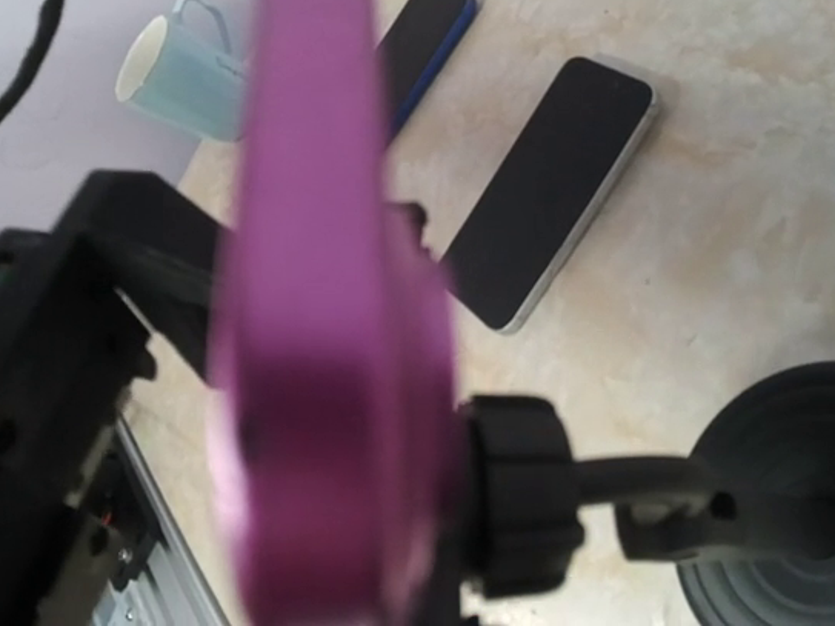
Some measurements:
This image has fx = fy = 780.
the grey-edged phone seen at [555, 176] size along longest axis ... 14.3 cm
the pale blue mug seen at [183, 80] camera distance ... 62.8 cm
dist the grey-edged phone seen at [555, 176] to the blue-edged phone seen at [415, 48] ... 17.7 cm
